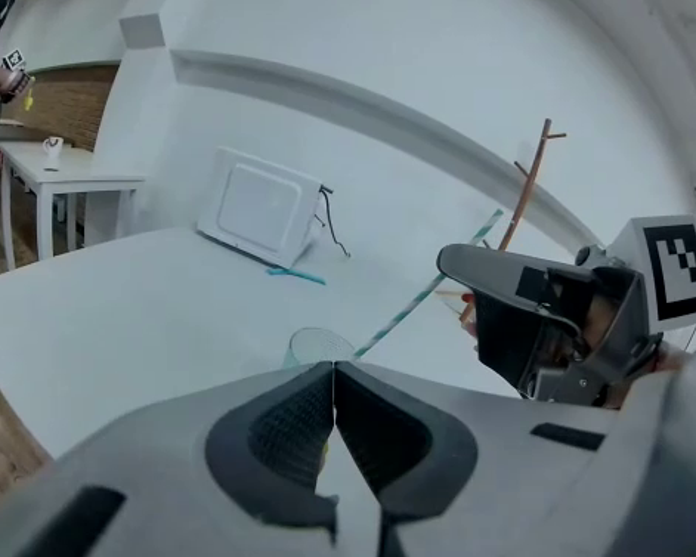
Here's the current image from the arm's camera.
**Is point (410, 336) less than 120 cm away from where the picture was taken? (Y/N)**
Y

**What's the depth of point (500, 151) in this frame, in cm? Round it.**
~84 cm

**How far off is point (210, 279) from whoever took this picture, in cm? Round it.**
~39 cm

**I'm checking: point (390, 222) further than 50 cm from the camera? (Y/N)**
Y

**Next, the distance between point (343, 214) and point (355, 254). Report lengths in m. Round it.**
~0.21 m

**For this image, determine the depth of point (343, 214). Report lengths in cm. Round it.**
~106 cm

